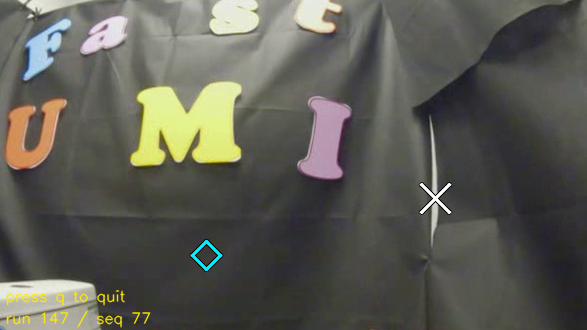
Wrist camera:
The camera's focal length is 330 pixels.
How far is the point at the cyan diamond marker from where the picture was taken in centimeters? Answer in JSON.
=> {"value_cm": 102.1}
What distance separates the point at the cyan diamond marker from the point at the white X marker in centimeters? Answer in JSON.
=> {"value_cm": 77.5}
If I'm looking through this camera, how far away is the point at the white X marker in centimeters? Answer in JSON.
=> {"value_cm": 96.3}
